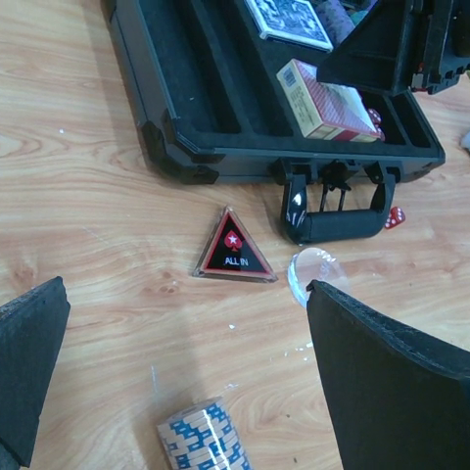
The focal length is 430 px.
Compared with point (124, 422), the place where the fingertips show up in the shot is higher.
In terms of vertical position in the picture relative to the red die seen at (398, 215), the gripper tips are further down.
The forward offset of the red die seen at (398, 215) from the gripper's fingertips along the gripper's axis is 0.203 m.
